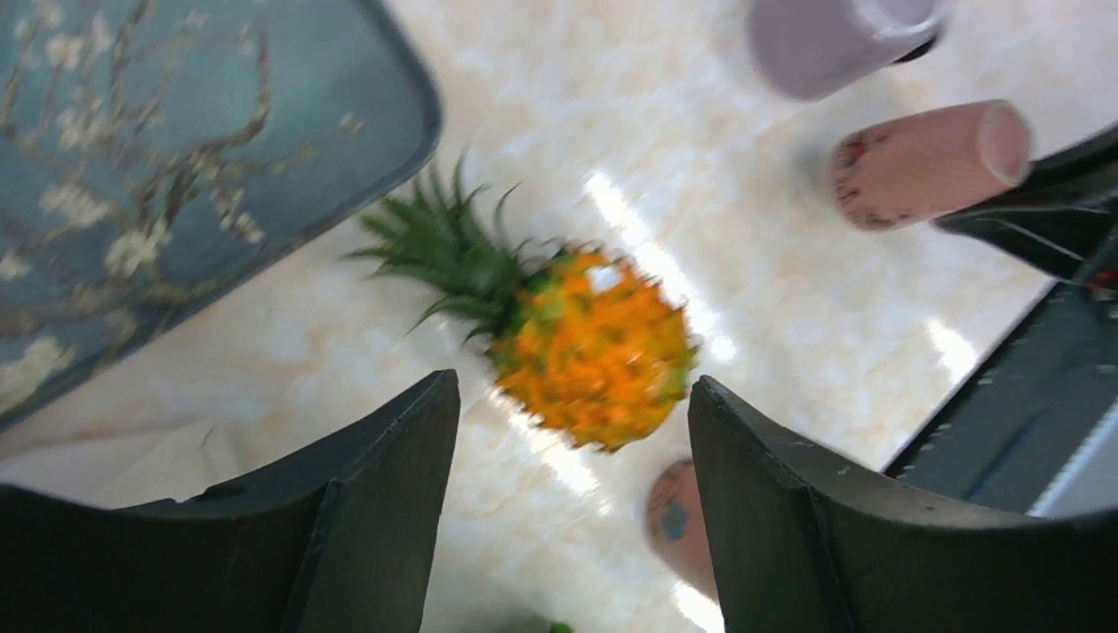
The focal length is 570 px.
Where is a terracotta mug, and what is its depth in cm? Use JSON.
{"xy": [934, 161], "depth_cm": 30.8}
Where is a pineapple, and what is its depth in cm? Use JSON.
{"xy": [592, 350], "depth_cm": 26.9}
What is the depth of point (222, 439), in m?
0.309
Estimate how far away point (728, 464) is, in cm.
11.1
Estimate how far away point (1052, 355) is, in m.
0.476
